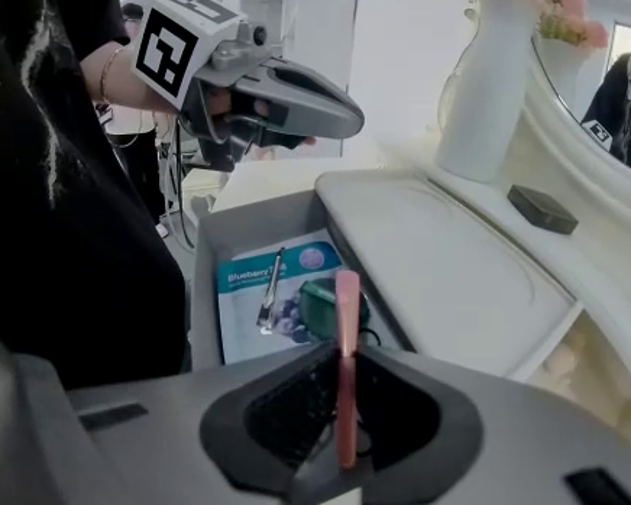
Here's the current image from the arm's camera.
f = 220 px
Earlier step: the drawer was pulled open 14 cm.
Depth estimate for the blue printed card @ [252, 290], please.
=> 7.3 inches
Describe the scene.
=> A gripper holds a slim pink item above an open drawer containing a blue and white printed packet, a silver tool and a dark green rounded object. A white tabletop with a tall white vase and a mirror is on the right. On the left, a person in black holds another gripper device with a black and white marker on it.
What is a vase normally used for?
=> A vase is normally used for holding and displaying flowers.
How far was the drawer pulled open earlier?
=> The drawer was pulled open 14 cm.
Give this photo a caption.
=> A gripper holds a pink item by an open drawer at a white vanity table.
